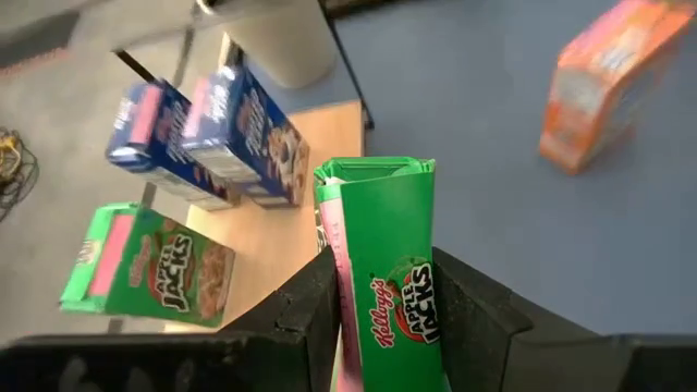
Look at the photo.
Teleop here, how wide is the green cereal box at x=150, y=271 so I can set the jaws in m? 0.073
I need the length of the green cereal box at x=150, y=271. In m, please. 0.124
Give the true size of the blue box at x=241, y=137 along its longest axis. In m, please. 0.129
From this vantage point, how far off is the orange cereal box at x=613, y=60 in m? 0.223
